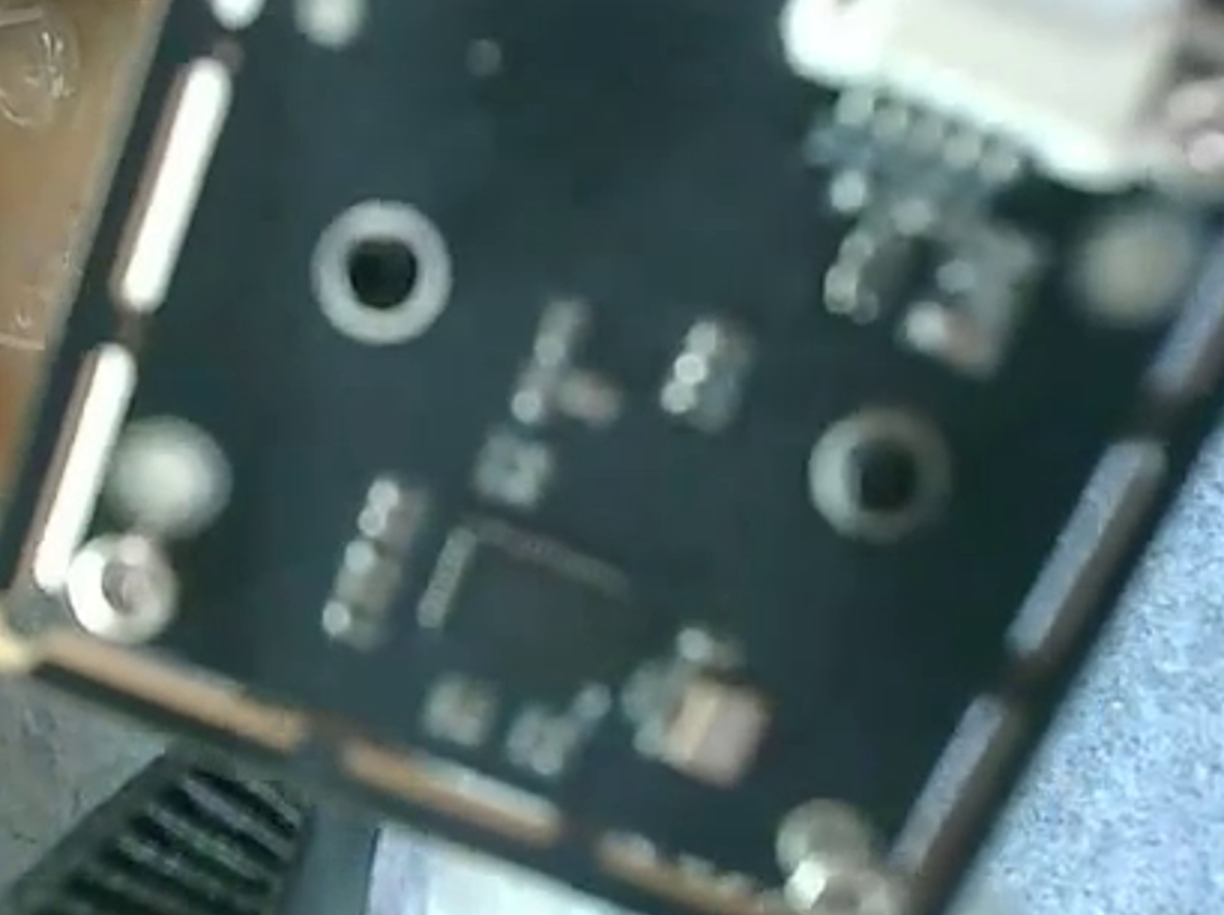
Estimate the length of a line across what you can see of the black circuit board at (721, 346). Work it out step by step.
Actual size ≈ 5.9 cm
Opposite edges: (132, 123), (1162, 513)
Apparent size = √((1162 - 132)² + (513 - 123)²) = 1101 px
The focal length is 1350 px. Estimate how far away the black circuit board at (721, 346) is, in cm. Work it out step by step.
Depth = focal length × actual size / apparent size = 1350 × 5.9 / 1101 = 7.2 cm
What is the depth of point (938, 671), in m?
0.077
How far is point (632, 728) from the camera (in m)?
0.080
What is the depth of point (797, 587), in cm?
7.6
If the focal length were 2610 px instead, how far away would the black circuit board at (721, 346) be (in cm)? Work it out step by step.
Depth = focal length × actual size / apparent size = 2610 × 5.9 / 1101 = 14.0 cm
